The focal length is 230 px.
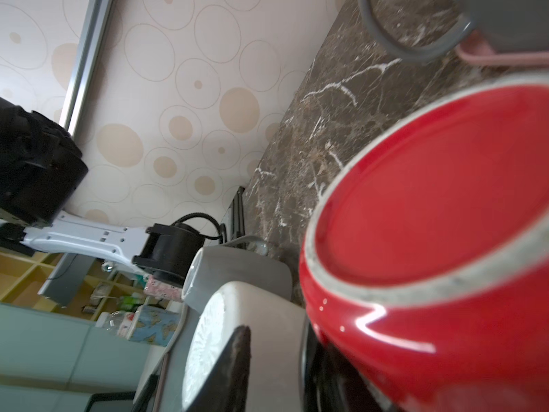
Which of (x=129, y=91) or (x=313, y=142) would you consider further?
(x=129, y=91)

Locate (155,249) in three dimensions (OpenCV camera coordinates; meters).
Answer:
(-0.182, 0.062, 0.362)

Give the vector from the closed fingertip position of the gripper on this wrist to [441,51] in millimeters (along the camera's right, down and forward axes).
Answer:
(106, -144, 50)

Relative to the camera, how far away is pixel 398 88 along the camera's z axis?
22.4 cm

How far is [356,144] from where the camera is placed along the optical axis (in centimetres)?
25.1

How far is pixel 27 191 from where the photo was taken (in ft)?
0.71

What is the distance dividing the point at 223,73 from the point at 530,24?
56.4cm

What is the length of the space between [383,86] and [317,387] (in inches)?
10.67

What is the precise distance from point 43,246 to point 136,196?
0.31 metres

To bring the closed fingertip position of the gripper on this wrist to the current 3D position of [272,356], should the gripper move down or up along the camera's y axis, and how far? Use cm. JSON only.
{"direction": "down", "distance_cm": 4.0}

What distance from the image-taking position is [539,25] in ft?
0.36

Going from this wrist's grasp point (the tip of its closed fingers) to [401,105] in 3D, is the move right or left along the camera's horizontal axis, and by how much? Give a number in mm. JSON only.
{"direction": "right", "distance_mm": 117}

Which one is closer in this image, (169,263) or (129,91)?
(169,263)

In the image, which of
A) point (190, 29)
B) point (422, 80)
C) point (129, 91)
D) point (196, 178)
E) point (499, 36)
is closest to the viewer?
point (499, 36)

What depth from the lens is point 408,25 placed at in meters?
0.25

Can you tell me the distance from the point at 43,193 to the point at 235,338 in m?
0.26

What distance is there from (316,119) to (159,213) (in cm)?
54.1

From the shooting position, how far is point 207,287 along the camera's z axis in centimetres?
22.9

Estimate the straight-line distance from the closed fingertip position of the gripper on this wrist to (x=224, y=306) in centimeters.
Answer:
7.6

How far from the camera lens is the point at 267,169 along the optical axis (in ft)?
1.70

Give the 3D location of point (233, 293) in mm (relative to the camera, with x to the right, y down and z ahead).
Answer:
(-28, 57, 162)

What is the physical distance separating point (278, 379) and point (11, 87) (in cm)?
76.3

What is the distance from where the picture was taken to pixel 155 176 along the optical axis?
650 millimetres

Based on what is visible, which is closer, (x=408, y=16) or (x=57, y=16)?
(x=408, y=16)

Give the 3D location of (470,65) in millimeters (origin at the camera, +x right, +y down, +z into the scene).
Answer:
(145, -97, 163)

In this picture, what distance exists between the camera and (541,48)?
0.392ft

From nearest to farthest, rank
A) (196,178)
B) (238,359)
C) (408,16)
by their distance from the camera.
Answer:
1. (238,359)
2. (408,16)
3. (196,178)
